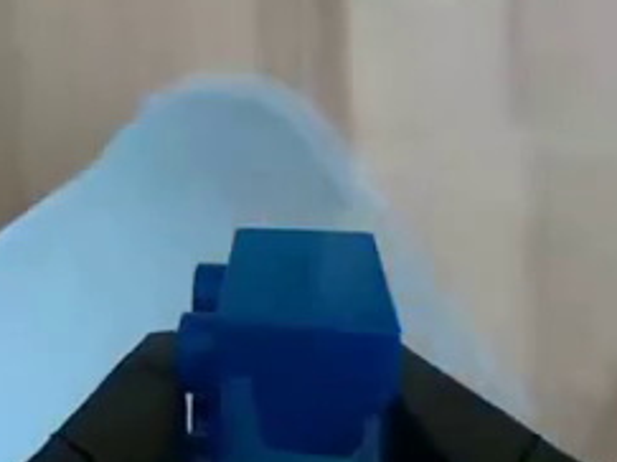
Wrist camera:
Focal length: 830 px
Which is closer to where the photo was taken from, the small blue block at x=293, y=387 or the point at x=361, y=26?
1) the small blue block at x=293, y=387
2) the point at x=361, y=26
1) the small blue block at x=293, y=387
